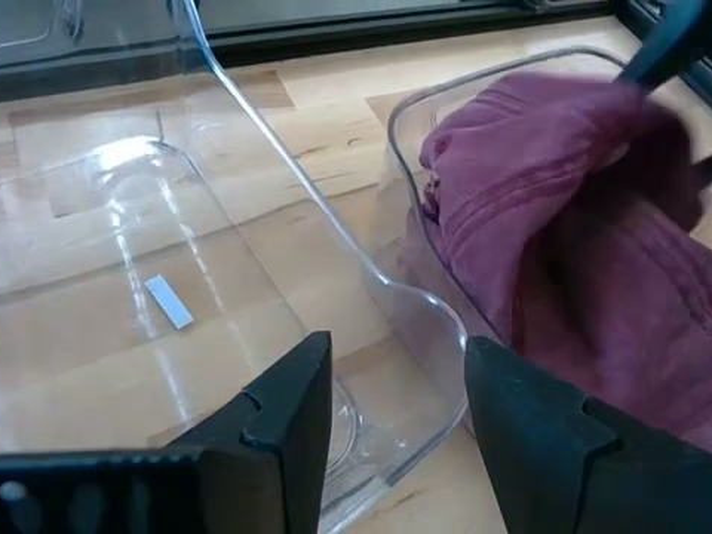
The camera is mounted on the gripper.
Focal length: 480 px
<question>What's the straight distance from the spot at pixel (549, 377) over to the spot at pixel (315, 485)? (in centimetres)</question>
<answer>about 4.5 cm</answer>
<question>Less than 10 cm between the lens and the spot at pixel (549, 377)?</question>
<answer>yep</answer>
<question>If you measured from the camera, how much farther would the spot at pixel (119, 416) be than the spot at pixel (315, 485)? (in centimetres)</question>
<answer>about 13.8 cm</answer>
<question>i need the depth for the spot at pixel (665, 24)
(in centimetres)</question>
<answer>about 20.5 cm</answer>
